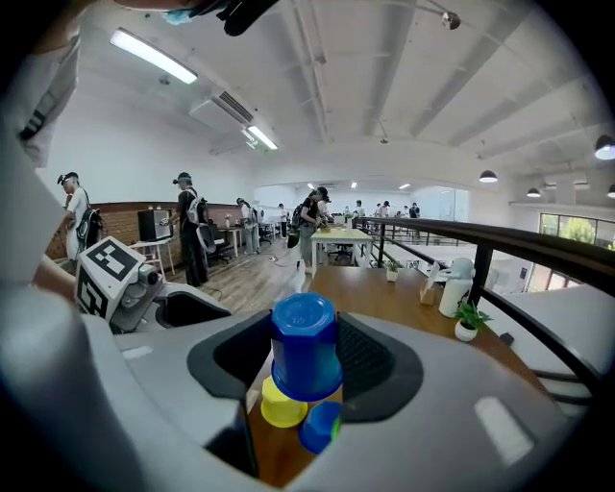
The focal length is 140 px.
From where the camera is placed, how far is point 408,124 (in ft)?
8.670

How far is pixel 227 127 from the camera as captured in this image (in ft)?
7.268

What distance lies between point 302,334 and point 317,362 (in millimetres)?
31

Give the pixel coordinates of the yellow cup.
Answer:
[283,405]

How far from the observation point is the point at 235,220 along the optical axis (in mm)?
4174

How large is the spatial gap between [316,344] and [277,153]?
5.151 metres

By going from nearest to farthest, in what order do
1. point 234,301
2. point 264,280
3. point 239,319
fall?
point 239,319
point 234,301
point 264,280

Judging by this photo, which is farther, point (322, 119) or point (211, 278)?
point (322, 119)

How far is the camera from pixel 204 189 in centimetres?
307.4

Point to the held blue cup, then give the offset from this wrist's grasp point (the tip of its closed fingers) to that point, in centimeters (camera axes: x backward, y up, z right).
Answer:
(306, 347), offset (1.4, -2.5, 0.7)

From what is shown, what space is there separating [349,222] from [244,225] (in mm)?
2806

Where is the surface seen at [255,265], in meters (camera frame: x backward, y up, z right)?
(-2.975, -0.522, -1.081)

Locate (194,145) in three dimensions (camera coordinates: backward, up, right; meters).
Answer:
(-2.583, 2.287, -2.657)

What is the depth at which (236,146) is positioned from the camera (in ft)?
10.569

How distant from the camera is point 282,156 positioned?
13.860 ft

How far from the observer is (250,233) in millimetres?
3850

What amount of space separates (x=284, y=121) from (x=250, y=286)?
3827 mm

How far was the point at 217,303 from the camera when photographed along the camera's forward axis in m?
0.191

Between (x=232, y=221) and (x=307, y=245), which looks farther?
(x=232, y=221)
